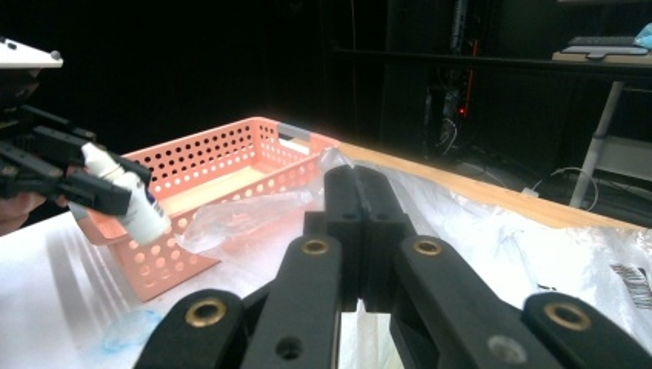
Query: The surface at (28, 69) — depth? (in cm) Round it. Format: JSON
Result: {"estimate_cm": 23}
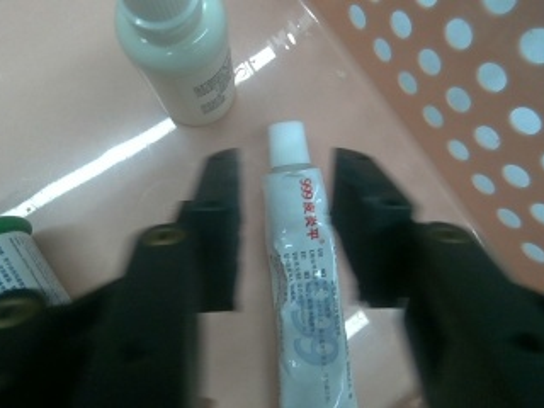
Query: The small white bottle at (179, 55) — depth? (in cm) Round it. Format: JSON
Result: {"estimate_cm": 10}
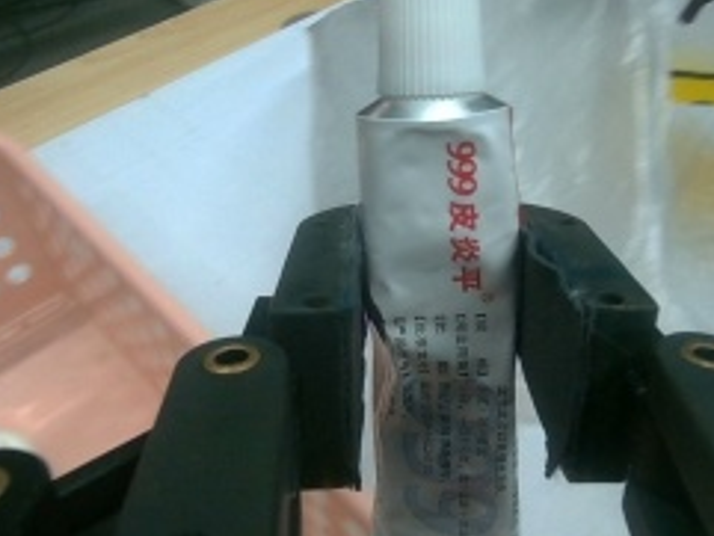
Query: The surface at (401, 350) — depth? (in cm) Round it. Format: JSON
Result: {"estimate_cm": 10}
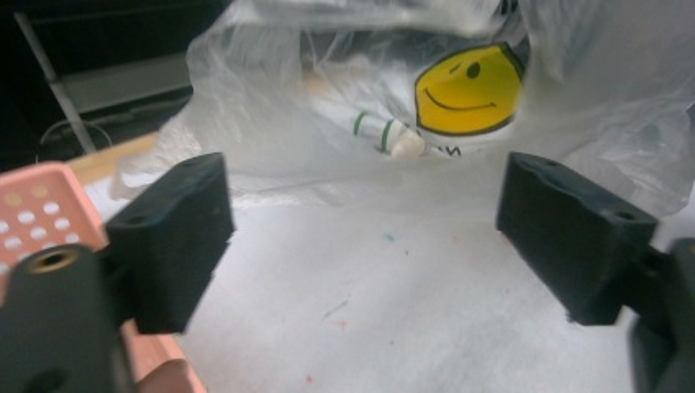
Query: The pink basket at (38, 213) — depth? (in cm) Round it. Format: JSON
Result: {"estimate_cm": 26}
